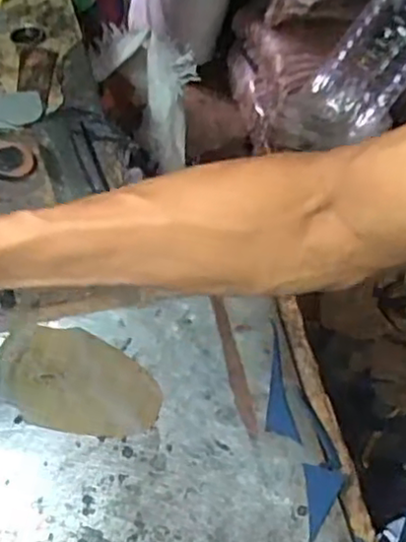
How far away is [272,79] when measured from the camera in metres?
1.983

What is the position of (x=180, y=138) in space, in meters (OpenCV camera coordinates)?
(-0.039, -0.209, 1.126)

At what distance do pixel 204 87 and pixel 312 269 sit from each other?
1.844m

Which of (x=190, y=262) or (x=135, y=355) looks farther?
(x=135, y=355)

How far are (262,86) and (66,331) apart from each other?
161.5cm

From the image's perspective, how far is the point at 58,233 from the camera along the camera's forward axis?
16.29 inches

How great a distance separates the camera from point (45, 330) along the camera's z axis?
0.571m

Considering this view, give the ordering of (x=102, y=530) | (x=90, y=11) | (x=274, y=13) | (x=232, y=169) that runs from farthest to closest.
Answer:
(x=274, y=13), (x=90, y=11), (x=102, y=530), (x=232, y=169)

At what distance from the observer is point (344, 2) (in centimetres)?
189.8

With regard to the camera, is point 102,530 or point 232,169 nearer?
point 232,169

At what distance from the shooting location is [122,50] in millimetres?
1102

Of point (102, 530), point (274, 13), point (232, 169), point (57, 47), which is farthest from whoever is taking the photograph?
point (274, 13)

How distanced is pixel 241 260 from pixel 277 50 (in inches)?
66.56

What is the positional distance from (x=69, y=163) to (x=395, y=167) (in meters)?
0.450

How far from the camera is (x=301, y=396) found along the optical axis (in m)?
0.541

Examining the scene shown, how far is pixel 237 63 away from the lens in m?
2.103

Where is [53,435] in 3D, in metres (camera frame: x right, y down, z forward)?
(-0.119, 0.131, 0.516)

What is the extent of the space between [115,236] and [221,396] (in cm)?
19.0

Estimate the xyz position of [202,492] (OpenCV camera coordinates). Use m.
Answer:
(0.000, 0.167, 0.493)

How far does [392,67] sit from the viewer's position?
174.0 centimetres

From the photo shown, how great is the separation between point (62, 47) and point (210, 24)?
1.285 metres

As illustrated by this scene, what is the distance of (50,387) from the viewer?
53.8 cm
